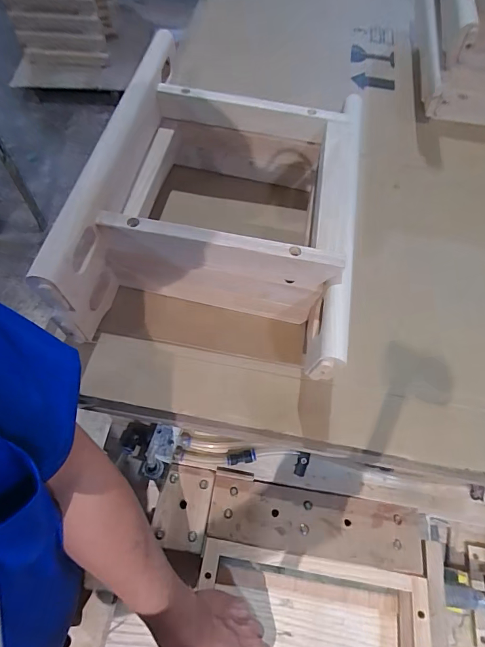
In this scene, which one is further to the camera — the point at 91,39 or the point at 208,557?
the point at 91,39

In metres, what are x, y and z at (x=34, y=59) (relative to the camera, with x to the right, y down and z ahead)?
(-1.135, -1.439, 2.088)

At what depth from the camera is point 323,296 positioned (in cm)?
46.3

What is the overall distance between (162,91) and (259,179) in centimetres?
20.0

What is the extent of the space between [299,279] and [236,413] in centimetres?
18.4

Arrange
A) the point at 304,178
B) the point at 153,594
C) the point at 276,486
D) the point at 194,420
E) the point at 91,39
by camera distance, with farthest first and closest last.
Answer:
the point at 91,39 → the point at 304,178 → the point at 276,486 → the point at 194,420 → the point at 153,594

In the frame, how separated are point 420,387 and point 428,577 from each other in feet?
0.792

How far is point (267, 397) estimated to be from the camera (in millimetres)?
494

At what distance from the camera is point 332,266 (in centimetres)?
43.8

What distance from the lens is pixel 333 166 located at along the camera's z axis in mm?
507

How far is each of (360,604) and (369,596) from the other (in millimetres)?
16

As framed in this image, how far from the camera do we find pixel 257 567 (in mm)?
525

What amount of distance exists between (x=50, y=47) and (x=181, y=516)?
2.445 meters

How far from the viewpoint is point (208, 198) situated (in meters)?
0.645

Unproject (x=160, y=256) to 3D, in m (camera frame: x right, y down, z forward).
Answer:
(-0.101, -0.082, 0.472)

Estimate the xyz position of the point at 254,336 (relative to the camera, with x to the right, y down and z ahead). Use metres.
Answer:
(0.018, 0.019, 0.555)

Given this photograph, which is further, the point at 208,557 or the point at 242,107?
the point at 242,107

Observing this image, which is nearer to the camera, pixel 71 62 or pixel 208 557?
pixel 208 557

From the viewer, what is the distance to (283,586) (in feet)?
1.704

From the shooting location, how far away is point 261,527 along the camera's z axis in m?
0.509

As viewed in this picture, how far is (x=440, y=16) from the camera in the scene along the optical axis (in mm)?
858

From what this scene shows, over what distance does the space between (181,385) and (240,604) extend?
10.67 inches

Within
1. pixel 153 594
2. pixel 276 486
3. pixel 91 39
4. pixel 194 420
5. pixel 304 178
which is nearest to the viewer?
pixel 153 594
